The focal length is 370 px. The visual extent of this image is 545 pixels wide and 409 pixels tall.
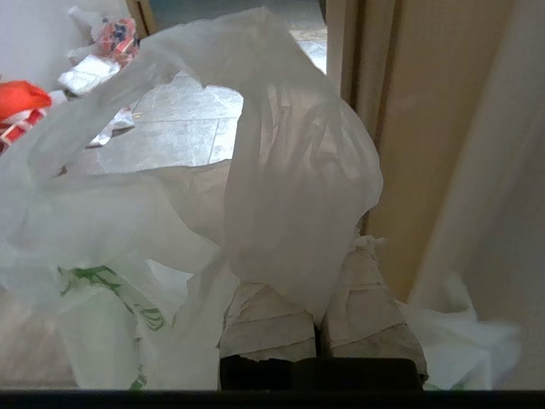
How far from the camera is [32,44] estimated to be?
153.2cm

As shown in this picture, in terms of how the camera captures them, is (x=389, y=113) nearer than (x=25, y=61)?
Yes

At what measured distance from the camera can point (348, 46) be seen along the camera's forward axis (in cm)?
33.6

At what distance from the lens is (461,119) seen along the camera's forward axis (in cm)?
29.9

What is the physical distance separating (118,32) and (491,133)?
6.622ft

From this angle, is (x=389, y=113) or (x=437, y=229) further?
(x=437, y=229)

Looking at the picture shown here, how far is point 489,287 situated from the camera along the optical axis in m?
0.38

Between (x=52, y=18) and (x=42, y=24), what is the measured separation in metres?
0.09

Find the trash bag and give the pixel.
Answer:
(267,170)

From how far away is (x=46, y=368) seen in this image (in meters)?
0.83

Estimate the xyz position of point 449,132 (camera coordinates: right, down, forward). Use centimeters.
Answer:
(14.7, -6.0, 30.7)

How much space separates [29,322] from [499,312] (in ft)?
3.38

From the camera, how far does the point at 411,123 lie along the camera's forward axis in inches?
11.78

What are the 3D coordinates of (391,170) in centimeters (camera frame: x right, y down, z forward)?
(10.7, -3.0, 33.3)

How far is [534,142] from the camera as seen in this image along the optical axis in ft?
0.99

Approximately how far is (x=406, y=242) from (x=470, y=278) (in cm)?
8.9

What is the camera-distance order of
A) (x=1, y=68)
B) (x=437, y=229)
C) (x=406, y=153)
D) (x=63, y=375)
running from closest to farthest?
1. (x=406, y=153)
2. (x=437, y=229)
3. (x=63, y=375)
4. (x=1, y=68)

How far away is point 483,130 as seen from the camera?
1.023ft
